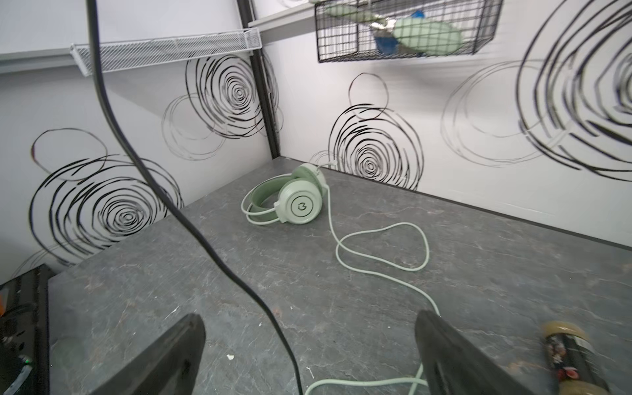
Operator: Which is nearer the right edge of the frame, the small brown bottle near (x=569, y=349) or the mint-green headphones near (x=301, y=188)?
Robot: the small brown bottle
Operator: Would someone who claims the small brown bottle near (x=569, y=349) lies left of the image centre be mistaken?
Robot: yes
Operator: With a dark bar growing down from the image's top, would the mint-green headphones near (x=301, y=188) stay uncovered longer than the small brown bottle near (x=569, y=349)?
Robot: no
